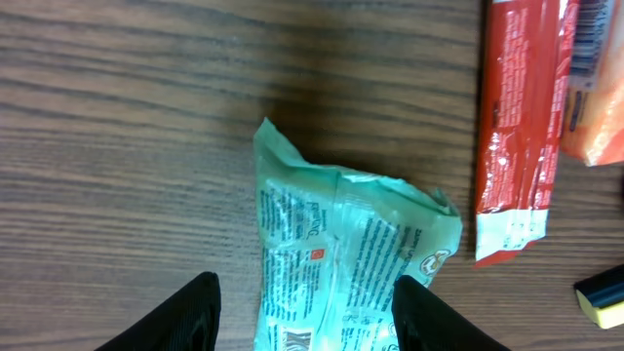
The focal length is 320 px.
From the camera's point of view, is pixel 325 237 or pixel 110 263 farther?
pixel 110 263

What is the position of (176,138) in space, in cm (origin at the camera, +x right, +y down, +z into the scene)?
(-5.2, -1.4, 12.4)

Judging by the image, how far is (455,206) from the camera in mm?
144

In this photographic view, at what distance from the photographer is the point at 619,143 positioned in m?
0.107

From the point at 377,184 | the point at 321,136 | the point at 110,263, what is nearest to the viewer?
the point at 377,184

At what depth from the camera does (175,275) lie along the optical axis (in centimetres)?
15.4

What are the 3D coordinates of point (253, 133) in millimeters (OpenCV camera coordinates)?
(-22, -16, 125)

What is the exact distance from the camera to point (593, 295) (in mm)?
163

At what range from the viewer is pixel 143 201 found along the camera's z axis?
13.5 cm

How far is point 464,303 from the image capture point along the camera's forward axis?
172mm

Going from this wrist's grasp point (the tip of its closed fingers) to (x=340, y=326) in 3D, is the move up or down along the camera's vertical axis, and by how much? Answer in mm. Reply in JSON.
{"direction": "down", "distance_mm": 30}

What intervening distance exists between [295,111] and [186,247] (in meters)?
0.082

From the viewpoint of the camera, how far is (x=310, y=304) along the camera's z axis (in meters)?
0.130

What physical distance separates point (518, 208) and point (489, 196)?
14 mm

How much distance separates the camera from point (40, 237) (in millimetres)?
141

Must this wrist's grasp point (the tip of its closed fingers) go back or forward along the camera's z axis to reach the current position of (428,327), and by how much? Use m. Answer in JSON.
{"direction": "back", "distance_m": 0.026}

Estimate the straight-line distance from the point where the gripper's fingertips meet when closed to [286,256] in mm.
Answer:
25

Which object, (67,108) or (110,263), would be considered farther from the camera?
(110,263)

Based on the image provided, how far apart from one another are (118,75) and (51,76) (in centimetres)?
2.4

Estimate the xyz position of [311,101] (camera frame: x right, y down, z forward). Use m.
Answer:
(0.001, -0.028, 0.120)

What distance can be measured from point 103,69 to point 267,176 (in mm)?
71

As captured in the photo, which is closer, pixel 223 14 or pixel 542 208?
pixel 223 14

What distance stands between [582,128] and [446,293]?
0.333 feet

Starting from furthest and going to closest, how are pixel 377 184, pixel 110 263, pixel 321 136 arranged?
1. pixel 110 263
2. pixel 321 136
3. pixel 377 184

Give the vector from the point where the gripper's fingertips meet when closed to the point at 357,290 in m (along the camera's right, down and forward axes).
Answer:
(0.019, 0.010, 0.027)

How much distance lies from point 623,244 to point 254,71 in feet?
0.649

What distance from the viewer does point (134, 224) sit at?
0.140 m
